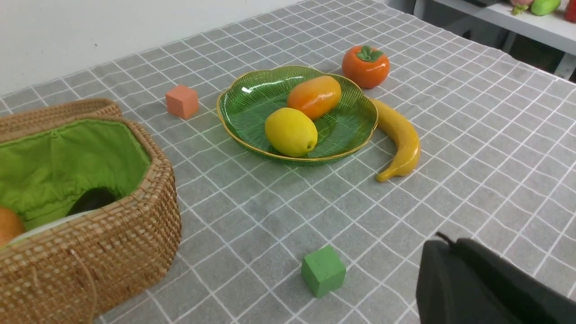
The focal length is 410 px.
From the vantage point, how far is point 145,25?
0.77 m

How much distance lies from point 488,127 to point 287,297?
0.46 meters

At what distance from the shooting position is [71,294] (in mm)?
364

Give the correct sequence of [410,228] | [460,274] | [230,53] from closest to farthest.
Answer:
[460,274] → [410,228] → [230,53]

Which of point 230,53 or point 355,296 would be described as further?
point 230,53

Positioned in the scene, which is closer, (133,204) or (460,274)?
(460,274)

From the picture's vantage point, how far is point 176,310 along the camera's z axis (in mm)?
423

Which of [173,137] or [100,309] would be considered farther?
[173,137]

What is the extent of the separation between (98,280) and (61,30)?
19.23 inches

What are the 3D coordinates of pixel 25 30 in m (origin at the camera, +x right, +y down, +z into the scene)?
(-0.414, -0.213, 0.634)

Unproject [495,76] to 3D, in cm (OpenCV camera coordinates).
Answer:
(40.4, -18.0, 80.8)

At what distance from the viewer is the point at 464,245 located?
0.11m

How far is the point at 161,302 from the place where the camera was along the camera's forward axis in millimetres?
428

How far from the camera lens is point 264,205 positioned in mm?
528

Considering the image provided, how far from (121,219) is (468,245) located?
12.37 inches

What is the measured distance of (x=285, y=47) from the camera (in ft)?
2.77

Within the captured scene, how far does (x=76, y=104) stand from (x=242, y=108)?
240mm

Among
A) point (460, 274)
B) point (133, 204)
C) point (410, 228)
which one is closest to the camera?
point (460, 274)

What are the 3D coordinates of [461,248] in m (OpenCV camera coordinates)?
(0.044, 0.021, 0.106)

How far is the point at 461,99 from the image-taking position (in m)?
0.74

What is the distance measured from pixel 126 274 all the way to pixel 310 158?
0.966 feet

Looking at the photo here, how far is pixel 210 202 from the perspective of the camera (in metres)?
0.53

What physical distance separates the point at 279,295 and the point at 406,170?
0.26 meters
